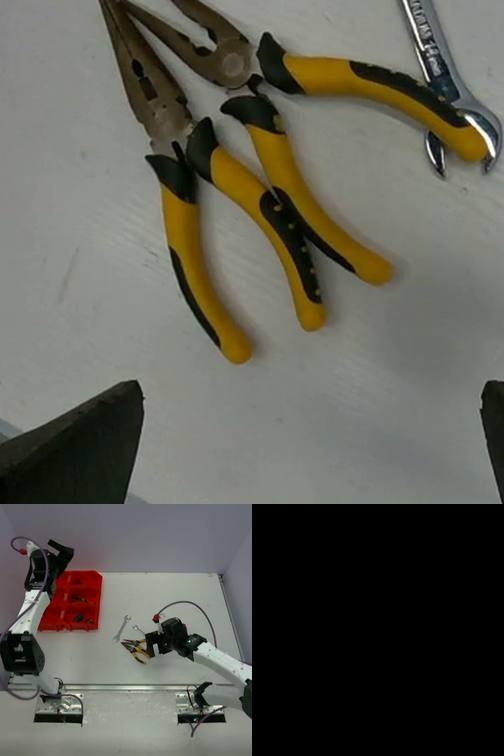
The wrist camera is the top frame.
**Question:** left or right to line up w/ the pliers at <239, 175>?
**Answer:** Hmm, left.

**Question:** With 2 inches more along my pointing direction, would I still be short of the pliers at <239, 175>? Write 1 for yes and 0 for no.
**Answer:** 1

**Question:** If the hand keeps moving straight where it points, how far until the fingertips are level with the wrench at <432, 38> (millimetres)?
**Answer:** Around 136 millimetres forward.

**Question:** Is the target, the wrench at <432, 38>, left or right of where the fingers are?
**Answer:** From what I can see, right.

